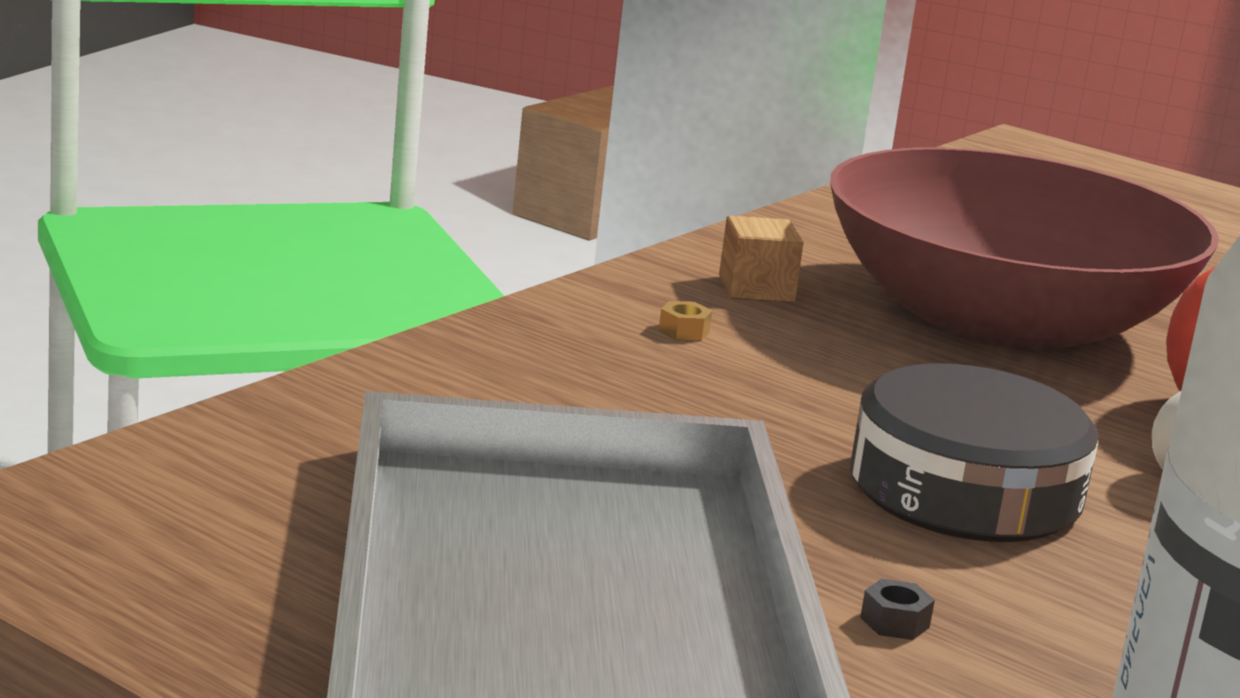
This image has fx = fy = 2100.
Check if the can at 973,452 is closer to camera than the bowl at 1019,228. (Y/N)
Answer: Y
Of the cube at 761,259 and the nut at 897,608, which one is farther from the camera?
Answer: The cube lies farther out.
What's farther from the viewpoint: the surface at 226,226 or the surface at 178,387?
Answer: My answer is the surface at 178,387.
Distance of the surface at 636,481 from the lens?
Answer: Looks like 73.7 centimeters.
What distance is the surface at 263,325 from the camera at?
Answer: 203.2 centimeters.
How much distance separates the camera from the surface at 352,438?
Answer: Somewhere near 75.1 centimeters.
